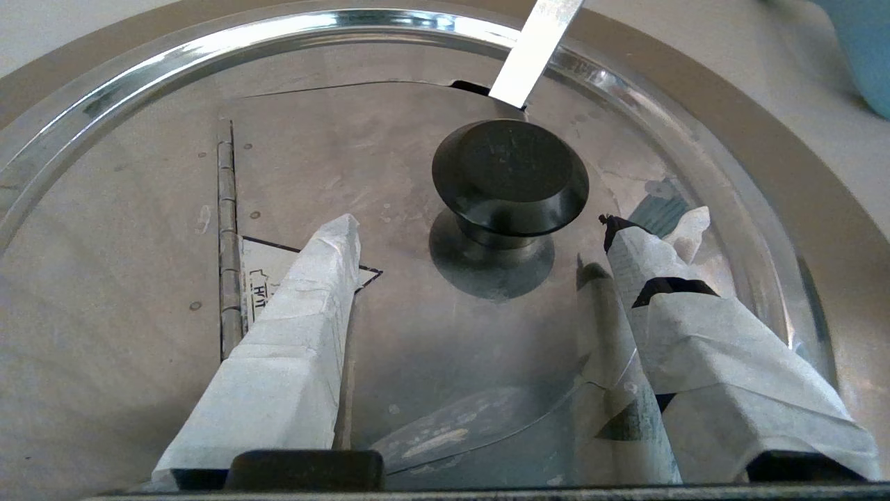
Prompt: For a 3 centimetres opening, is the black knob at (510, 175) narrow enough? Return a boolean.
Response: false

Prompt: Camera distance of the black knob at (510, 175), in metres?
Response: About 0.119 metres.

